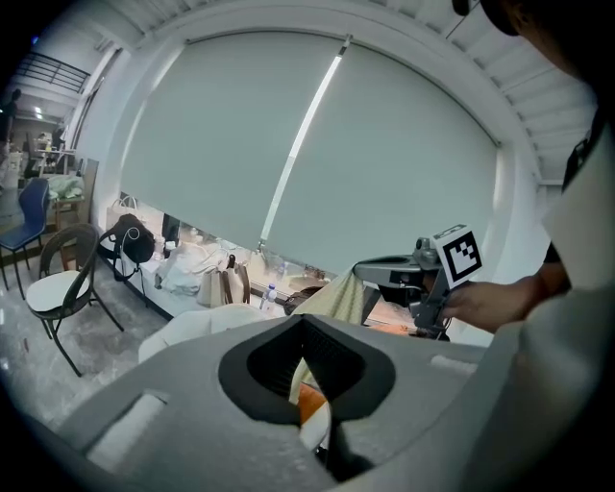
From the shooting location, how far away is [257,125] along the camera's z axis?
726 millimetres

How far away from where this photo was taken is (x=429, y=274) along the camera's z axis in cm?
16.7

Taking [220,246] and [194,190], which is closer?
[194,190]

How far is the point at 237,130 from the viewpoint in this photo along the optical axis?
0.733m

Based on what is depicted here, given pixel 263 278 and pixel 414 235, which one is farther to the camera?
pixel 263 278

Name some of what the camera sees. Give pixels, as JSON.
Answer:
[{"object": "cream cloth", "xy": [300, 370]}]

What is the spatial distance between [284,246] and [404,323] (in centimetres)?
129.5

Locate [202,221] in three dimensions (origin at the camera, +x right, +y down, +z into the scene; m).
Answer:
(-0.676, -0.148, 0.846)

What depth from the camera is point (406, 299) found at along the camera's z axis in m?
0.207

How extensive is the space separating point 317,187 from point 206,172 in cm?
72.8

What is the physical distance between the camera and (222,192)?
0.809m

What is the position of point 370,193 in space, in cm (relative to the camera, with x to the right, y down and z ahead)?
(38.8, -29.4, 78.6)

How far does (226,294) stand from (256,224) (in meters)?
0.437

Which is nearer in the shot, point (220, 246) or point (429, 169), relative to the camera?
point (429, 169)

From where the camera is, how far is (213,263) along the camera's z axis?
31.75 inches

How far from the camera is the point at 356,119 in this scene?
2.308ft

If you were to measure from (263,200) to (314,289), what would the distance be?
0.702 m

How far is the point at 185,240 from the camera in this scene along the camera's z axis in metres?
1.135
